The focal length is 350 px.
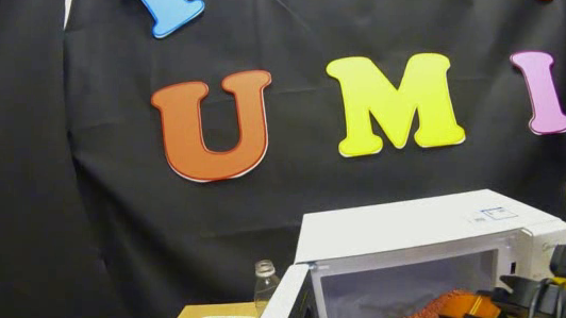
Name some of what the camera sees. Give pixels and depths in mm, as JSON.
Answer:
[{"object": "white microwave", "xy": [422, 233], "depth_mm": 418}, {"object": "small jar", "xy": [263, 280], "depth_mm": 475}]

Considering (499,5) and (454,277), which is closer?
(454,277)

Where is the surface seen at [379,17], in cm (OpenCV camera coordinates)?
(23.7, -44.0, 81.6)

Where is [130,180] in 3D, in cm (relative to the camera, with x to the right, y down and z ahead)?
(-38.1, 4.6, 78.6)

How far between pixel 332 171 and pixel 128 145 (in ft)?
1.694

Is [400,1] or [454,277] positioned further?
[400,1]

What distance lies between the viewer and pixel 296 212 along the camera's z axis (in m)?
0.797

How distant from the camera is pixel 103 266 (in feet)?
2.470

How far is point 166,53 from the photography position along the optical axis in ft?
2.697

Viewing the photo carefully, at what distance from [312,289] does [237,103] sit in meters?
0.569

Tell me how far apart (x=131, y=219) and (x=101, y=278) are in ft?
0.636

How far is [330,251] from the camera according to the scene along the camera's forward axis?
0.414 meters

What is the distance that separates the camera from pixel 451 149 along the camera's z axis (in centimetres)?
80.5

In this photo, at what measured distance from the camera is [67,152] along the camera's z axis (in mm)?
748

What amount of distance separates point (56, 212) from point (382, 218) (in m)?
0.737

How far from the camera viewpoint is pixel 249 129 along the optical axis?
0.816 meters

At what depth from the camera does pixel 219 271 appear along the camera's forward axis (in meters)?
0.778
